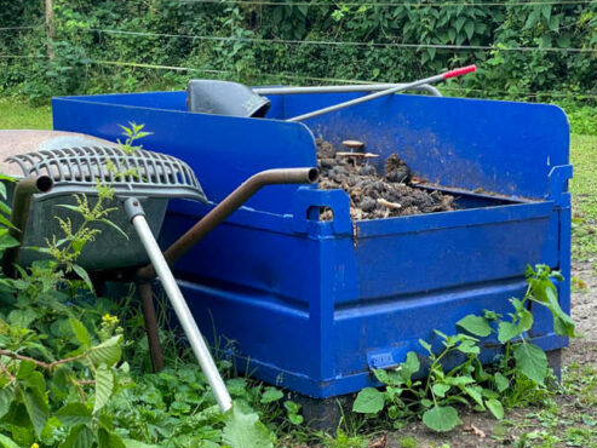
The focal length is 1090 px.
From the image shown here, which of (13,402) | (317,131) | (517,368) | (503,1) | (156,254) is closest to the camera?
(13,402)

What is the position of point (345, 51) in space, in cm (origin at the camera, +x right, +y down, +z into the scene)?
(56, -204, 1282)

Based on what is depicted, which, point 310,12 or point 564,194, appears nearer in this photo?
point 564,194

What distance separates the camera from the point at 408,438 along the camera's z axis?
3.34 meters

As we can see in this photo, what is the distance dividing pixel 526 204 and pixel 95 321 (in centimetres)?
151

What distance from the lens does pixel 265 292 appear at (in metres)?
3.52

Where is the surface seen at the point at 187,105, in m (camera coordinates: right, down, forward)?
(-0.49, -0.52, 4.77)

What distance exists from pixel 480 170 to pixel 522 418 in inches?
43.9

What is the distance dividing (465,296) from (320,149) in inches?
52.2

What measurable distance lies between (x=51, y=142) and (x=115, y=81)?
9.56m

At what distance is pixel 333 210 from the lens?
3260mm

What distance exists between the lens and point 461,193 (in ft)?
14.3

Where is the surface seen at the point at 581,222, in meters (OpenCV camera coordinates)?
(1.76, -0.01, 6.69)

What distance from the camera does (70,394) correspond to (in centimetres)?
191

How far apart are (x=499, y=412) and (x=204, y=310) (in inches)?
41.5

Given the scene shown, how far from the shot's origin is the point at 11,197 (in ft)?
11.0

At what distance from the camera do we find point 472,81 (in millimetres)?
11974

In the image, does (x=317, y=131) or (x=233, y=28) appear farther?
(x=233, y=28)

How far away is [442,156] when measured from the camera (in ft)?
14.7

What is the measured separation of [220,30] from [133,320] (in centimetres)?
1006

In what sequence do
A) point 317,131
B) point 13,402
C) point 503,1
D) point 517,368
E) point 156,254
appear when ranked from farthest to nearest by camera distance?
point 503,1, point 317,131, point 517,368, point 156,254, point 13,402

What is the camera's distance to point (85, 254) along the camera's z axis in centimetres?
332

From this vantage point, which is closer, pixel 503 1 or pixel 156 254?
pixel 156 254
